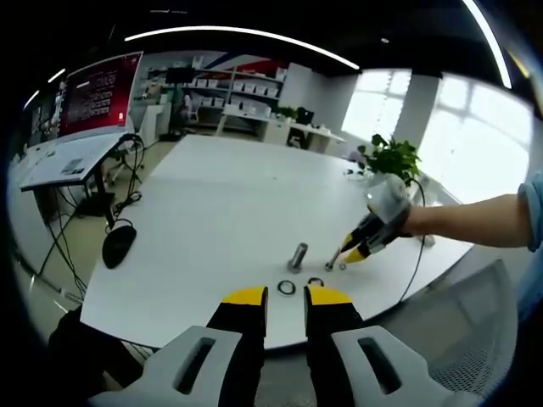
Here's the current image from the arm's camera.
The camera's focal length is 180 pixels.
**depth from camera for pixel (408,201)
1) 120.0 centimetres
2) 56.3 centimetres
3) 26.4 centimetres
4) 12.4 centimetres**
3

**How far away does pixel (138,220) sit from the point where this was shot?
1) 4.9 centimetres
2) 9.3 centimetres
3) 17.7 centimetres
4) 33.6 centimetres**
4

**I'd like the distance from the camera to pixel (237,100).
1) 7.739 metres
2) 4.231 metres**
2

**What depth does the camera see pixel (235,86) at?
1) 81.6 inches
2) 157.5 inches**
2

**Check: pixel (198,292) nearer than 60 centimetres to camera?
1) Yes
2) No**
1

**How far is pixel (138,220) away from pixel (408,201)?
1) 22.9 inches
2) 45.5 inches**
1

